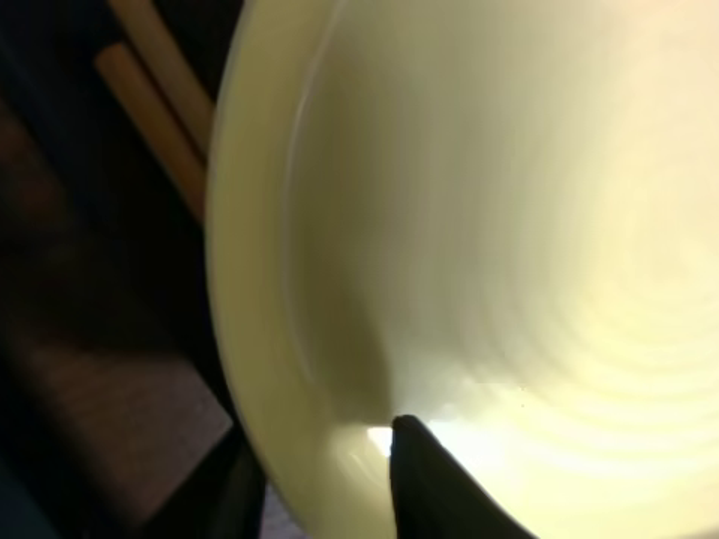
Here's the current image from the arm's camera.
[request] For this image, determine the depth of the surface at [90, 413]. (Unit: cm)
[reply] around 11 centimetres
[request] Work out how far the surface at [577, 145] is from the camera's viewpoint. (Unit: cm)
[reply] around 10 centimetres
[request] So how far away from us is the surface at [286, 256] in this picture? (Unit: cm)
[reply] around 9 centimetres
[request] Find the distance between the surface at [330, 154] and the surface at [90, 413]. (Unit: cm)
[reply] around 8 centimetres
